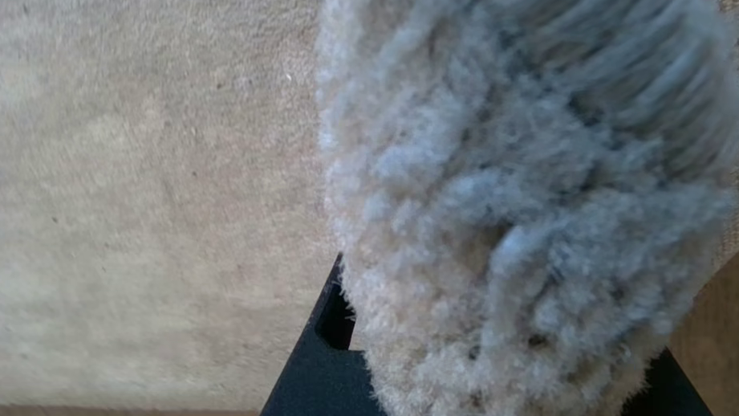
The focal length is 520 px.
Report the depth value at the point at column 253, row 136. 36.5cm.
How far does the camera sit from the point at column 199, row 217? 41.2cm.
What's the range from the camera to the point at column 142, row 22? 35.5cm.
Judging from the image, how far is the point at column 199, row 217 from the point at column 14, row 50? 17.3cm.
